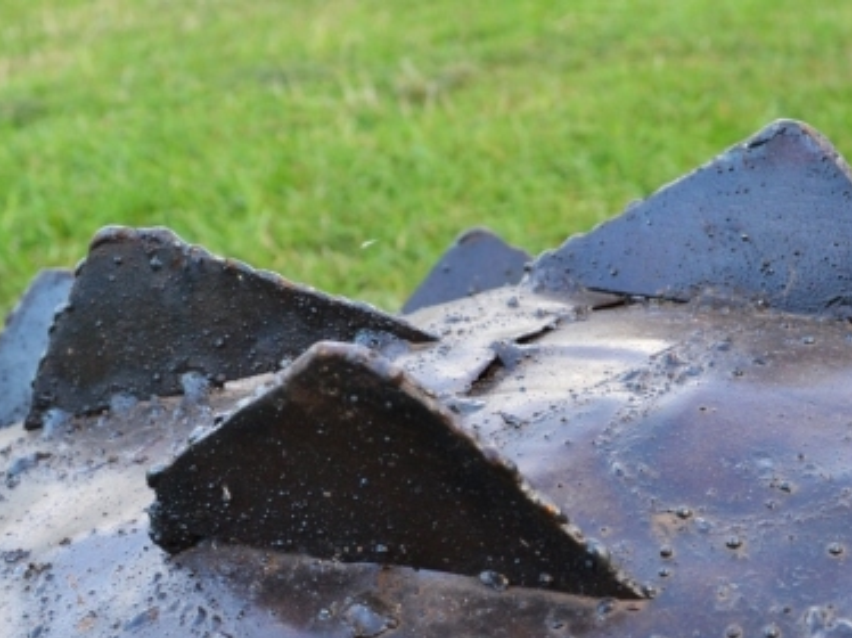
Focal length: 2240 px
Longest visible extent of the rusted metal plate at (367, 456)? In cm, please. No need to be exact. Approximately 9 cm.
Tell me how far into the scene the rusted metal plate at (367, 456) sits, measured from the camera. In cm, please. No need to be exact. Approximately 44 cm.
